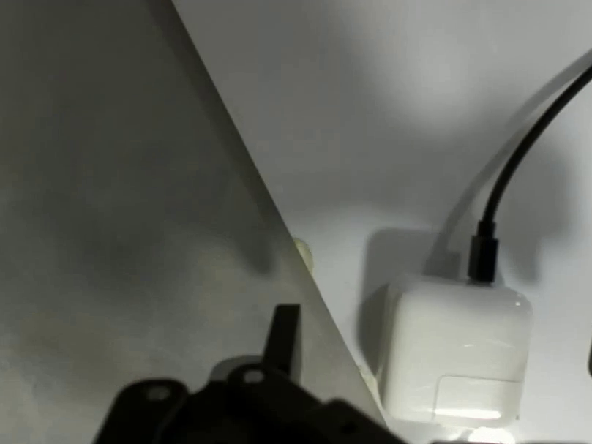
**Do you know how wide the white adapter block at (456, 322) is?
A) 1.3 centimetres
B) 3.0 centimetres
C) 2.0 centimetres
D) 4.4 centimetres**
D

